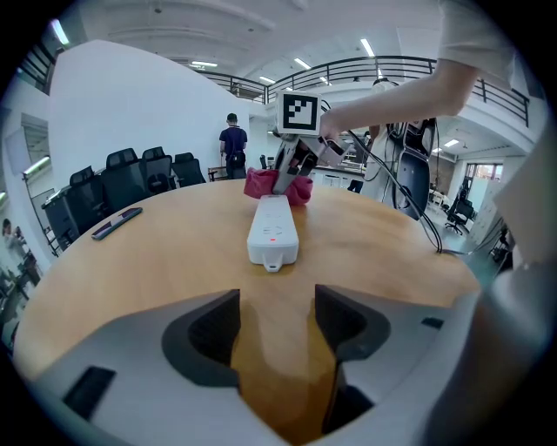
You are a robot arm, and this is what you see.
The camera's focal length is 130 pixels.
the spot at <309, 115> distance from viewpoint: 16.0 cm.
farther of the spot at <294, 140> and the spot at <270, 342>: The spot at <294, 140>.
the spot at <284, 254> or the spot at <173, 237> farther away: The spot at <173, 237>.
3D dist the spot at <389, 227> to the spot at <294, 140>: 26.1 cm.
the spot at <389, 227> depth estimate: 23.5 cm.
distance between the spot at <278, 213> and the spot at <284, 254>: 7.7 cm.
